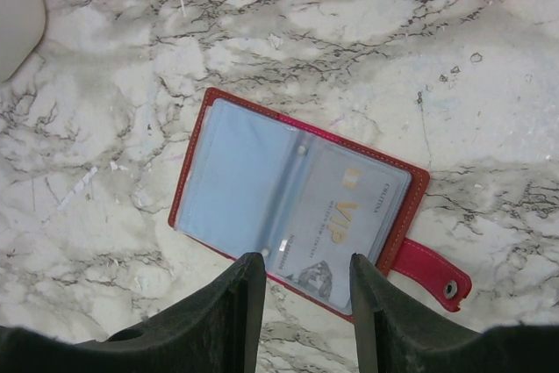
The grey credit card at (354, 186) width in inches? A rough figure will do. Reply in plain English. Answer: Measured across, the grey credit card at (354, 186) comes to 2 inches.
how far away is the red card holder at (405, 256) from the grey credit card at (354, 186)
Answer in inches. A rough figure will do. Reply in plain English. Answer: A string stretched from the grey credit card at (354, 186) to the red card holder at (405, 256) would measure 2 inches.
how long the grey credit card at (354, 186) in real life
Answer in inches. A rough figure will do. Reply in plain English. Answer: In real life, the grey credit card at (354, 186) is about 4 inches long.
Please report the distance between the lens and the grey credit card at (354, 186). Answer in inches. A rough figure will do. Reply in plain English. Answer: The grey credit card at (354, 186) sits 9 inches from the camera.
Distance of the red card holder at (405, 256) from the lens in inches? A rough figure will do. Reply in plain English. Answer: The red card holder at (405, 256) sits 9 inches from the camera.
